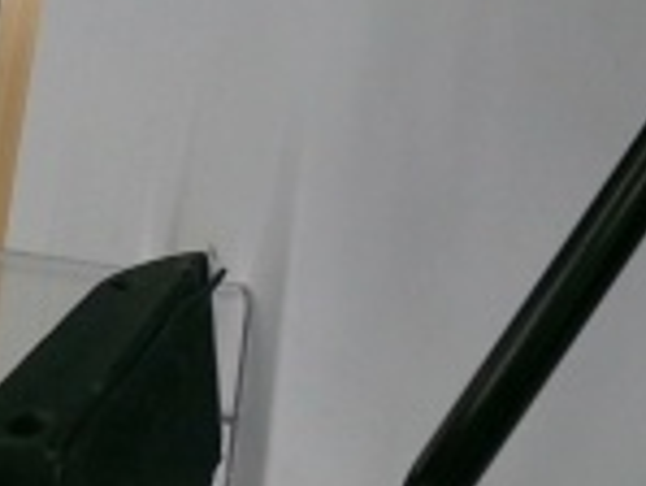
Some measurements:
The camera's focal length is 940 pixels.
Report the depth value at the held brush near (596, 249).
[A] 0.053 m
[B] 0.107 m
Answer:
B
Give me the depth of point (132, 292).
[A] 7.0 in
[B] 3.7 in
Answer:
B
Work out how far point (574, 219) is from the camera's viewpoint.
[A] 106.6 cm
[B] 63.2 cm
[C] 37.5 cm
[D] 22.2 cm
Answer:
D
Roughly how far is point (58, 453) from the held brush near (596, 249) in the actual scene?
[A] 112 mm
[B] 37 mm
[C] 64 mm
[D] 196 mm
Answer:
C
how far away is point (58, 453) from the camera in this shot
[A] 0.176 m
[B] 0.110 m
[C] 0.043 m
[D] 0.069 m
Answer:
D
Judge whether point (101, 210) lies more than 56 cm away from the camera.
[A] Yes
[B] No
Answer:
B
